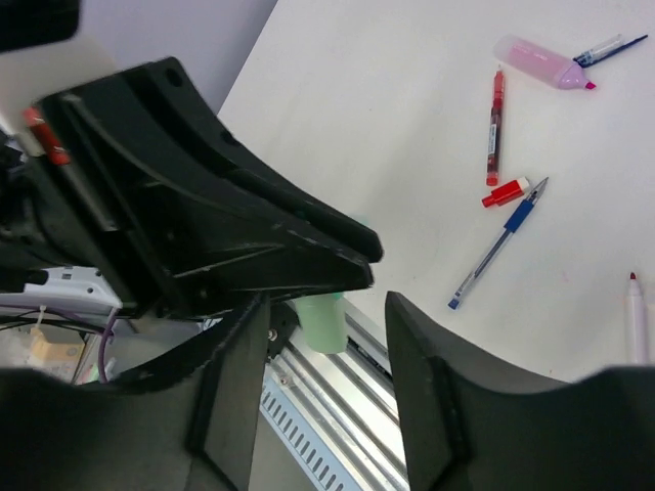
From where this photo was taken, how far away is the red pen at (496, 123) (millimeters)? 372 millimeters
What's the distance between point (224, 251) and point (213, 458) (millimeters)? 96 millimeters
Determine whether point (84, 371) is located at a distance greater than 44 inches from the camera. no
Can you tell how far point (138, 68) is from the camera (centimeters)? 15.1 centimeters
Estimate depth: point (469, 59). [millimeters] 411 millimeters
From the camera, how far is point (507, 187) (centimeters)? 34.9 centimeters
